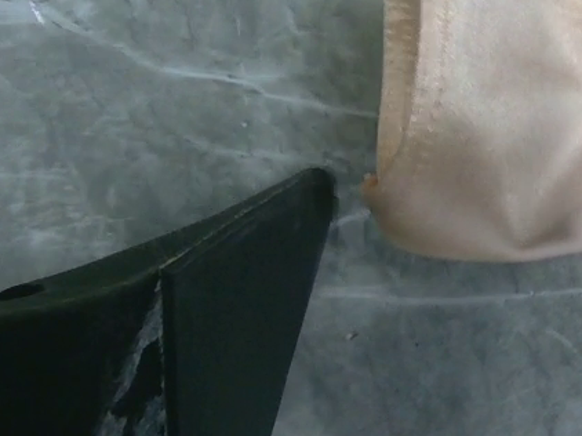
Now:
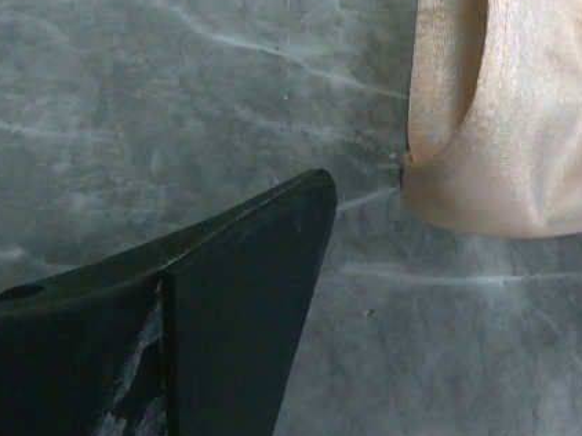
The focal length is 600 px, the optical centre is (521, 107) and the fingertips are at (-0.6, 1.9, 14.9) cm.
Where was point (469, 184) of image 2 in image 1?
[426, 211]
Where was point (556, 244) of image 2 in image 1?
[566, 260]
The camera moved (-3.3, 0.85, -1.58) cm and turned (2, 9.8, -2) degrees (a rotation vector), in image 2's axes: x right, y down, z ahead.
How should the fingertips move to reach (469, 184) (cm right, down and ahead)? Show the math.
In image 1: (426, 211)
Lens distortion: small
Without the rotation = (426, 211) rotated by (-2, -9.8, 2) degrees = (312, 232)
Disparity in x = 312 − 469 = -157 px
Pixels from centre = 312 − 521 = -209 px
Depth = (focal length × move right − pixels from centre × move ahead) / disparity = (600 × (-3.3) − (-209) × (-1.58)) / (-157) = (-1980 − 330.22) / (-157) = -2310.22 / (-157) = 14.7 cm
Right of the camera = (x − centre x) × depth / focal length = (469 − 521) × 14.7 / 600 = -1.3 cm
Down from the camera = (y − centre y) × depth / focal length = (184 − 107) × 14.7 / 600 = 1.9 cm
Offset = (right, down, depth) − fingertips = (-1.3, 1.9, 14.7) − (-0.6, 1.9, 14.9) = (-0.7, 0.0, -0.2) cm
Would closing now pinch that exact spot? yes
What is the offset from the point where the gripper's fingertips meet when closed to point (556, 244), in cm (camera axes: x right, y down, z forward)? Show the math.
In image 1: (566, 260)
Lens distortion: small
Without the rotation = (566, 260) rotated by (-2, -9.8, 2) degrees = (457, 283)
Disparity in x = 457 − 556 = -99 px
Pixels from centre = 457 − 521 = -64 px
Depth = (focal length × move right − pixels from centre × move ahead) / disparity = (600 × (-3.3) − (-64) × (-1.58)) / (-99) = (-1980 − 101.12) / (-99) = -2081.12 / (-99) = 21.0 cm
Right of the camera = (x − centre x) × depth / focal length = (556 − 521) × 21.0 / 600 = 1.2 cm
Down from the camera = (y − centre y) × depth / focal length = (244 − 107) × 21.0 / 600 = 4.8 cm
Offset = (right, down, depth) − fingertips = (1.2, 4.8, 21.0) − (-0.6, 1.9, 14.9) = (1.8, 2.9, 6.1) cm
Would closing now pinch that exact spot? no
